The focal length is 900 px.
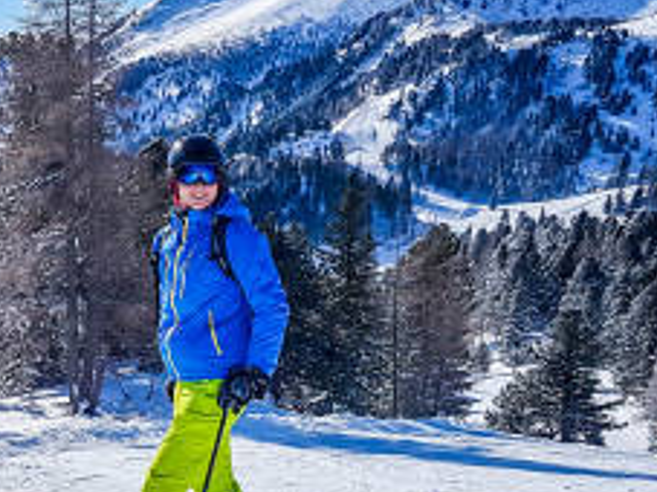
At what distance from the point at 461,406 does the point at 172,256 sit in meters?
46.1

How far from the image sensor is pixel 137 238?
18730 mm

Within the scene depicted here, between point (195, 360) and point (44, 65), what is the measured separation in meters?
15.0

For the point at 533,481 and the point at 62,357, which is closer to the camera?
the point at 533,481

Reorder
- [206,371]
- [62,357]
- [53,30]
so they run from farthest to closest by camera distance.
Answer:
[62,357] → [53,30] → [206,371]

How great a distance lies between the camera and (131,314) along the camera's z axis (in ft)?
60.6

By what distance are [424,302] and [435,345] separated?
2544mm

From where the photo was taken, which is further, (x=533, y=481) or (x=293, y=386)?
(x=293, y=386)

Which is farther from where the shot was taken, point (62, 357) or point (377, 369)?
point (377, 369)

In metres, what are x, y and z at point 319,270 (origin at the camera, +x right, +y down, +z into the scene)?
(-0.42, 1.06, 37.29)

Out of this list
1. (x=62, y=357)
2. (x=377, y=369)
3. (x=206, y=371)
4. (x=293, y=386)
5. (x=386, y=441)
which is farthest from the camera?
(x=377, y=369)

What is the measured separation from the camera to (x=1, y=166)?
18.6 m

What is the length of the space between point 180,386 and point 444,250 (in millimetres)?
47188

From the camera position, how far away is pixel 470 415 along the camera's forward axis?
183 ft

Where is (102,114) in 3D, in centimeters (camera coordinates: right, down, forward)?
(-473, -273, 1863)

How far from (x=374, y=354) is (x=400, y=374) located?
7.71 ft

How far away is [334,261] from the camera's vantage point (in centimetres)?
3620

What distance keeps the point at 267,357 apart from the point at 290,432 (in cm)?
826

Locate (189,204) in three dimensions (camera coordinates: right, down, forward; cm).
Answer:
(-74, -22, 471)

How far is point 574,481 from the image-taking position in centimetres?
1019

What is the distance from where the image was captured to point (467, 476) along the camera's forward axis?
10.1 m

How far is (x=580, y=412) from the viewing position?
3870cm

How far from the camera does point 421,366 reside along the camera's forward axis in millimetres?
42466
